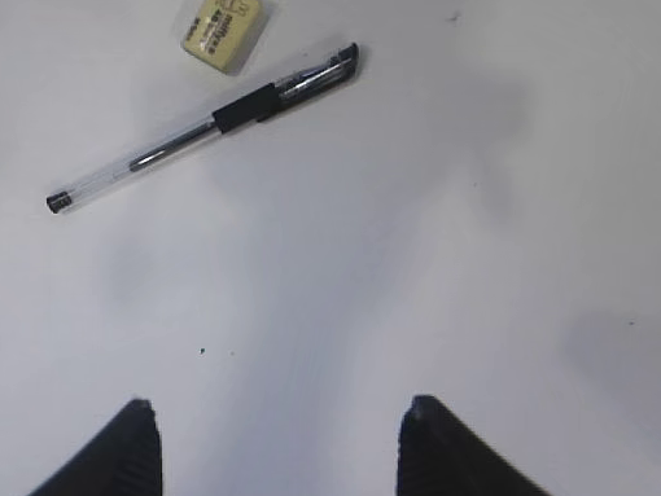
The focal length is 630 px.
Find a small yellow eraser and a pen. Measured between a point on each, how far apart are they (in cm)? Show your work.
Small yellow eraser: at (222, 25), depth: about 26.9 cm
Pen: at (302, 86), depth: about 27.3 cm
Difference in the image plane: about 4.2 cm
Depth difference = 27.3 - 26.9 = 0.4 cm
Total distance = sqrt(difference in the image plane^2 + depth difference^2) = sqrt(4.2^2 + 0.4^2) = 4.2 cm
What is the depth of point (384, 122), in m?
0.278
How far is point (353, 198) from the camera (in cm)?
28.1
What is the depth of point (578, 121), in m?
0.273
